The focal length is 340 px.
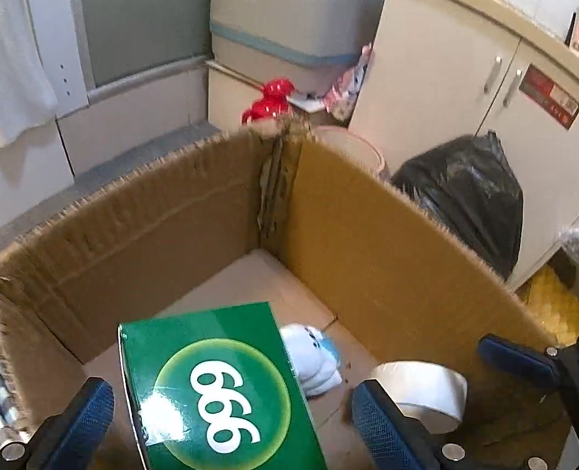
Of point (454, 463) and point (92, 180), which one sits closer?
point (454, 463)

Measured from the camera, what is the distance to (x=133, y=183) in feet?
0.560

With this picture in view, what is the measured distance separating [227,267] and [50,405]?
216mm

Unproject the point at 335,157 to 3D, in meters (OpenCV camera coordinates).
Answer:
(0.032, -0.053, 0.225)

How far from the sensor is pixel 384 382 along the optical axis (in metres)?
0.201

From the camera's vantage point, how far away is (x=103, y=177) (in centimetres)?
103.9

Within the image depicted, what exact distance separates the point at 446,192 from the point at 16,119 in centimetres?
111.2

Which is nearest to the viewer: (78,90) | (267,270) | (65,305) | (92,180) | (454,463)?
(454,463)

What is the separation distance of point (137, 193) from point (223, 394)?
119mm

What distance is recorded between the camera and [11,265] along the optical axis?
127 millimetres

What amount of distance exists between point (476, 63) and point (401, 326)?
732mm

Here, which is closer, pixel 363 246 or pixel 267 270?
pixel 363 246

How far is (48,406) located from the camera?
0.346 ft

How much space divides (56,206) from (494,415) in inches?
46.75

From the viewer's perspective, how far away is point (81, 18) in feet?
2.305

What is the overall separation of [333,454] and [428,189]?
0.679 meters

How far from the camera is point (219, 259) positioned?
294 mm

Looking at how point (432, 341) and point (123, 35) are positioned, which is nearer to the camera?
point (432, 341)

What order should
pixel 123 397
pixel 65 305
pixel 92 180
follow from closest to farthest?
pixel 65 305, pixel 123 397, pixel 92 180

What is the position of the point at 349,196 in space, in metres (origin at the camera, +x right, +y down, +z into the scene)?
(0.042, -0.027, 0.234)

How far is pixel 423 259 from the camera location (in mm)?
211

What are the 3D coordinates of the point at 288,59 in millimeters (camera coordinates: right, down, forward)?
(16, -517, 898)

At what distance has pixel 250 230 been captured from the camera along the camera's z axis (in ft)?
0.990
